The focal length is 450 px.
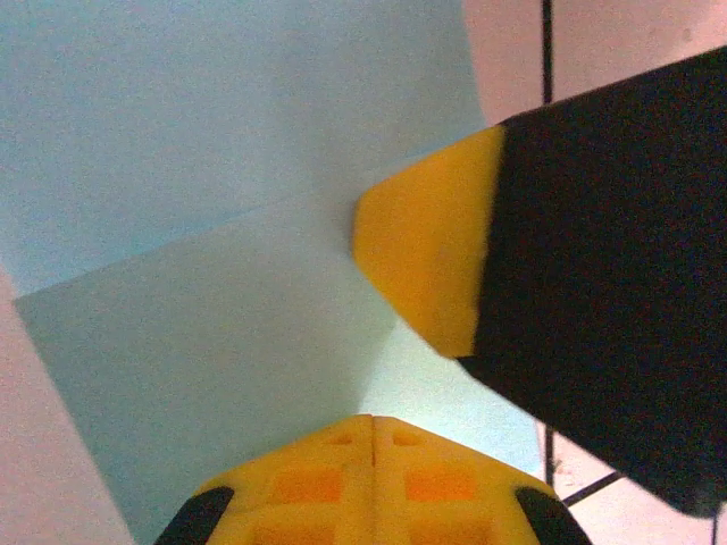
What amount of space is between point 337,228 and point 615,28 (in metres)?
0.101

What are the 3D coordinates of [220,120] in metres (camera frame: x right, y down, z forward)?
(-0.025, -0.028, 0.080)

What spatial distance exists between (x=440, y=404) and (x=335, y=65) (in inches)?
3.21

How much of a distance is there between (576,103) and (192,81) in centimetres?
6.2

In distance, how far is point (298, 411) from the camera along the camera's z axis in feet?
0.310

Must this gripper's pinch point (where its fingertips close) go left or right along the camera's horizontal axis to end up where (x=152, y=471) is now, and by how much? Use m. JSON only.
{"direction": "left", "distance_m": 0.040}

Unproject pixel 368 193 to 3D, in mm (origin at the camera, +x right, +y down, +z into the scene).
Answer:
(1, -16, 90)

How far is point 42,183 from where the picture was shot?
0.228ft

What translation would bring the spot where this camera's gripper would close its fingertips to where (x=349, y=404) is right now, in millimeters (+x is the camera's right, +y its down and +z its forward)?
(-4, -5, 6)

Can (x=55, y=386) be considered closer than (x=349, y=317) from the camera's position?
Yes

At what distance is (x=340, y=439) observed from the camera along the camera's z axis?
8.1 cm

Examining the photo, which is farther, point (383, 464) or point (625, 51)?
point (625, 51)

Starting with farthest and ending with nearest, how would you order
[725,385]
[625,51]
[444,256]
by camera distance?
1. [625,51]
2. [444,256]
3. [725,385]

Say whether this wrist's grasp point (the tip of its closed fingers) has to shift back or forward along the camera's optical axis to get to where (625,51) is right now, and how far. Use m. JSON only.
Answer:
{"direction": "forward", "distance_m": 0.034}

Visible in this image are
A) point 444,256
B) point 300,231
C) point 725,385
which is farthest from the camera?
point 300,231

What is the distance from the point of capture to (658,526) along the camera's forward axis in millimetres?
168

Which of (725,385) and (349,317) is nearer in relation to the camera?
(725,385)

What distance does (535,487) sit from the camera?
0.064 m

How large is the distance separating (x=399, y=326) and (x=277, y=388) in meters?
0.031

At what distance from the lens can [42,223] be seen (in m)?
0.070

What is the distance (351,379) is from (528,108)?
8.0 cm

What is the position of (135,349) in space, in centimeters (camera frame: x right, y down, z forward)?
(-4.0, 1.3, 7.9)

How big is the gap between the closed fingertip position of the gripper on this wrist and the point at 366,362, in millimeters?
16

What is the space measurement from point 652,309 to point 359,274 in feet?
0.190

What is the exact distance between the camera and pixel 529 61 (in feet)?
0.366

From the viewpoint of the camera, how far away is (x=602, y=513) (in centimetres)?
15.0

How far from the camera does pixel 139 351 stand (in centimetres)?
7.9
